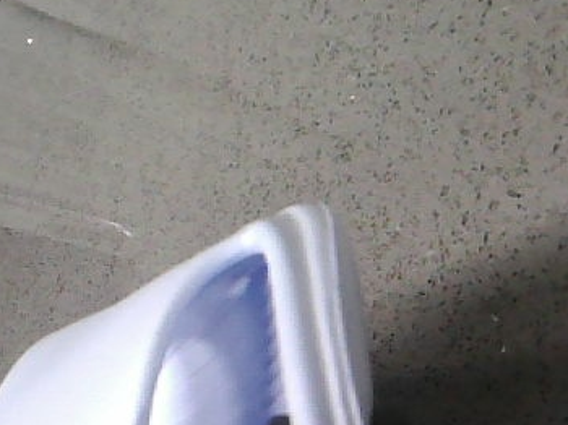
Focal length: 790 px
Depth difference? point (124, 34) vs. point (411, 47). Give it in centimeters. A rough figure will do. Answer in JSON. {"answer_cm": 26}
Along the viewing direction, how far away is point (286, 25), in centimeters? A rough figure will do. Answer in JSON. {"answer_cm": 45}
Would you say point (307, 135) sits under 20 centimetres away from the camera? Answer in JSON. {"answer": false}
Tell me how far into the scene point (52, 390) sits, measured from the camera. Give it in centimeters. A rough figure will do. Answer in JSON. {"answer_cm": 16}
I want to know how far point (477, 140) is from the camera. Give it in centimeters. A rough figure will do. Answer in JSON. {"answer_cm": 31}
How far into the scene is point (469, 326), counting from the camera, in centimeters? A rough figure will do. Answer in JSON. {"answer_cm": 29}
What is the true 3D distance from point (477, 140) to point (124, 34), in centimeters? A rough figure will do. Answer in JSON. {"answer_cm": 38}
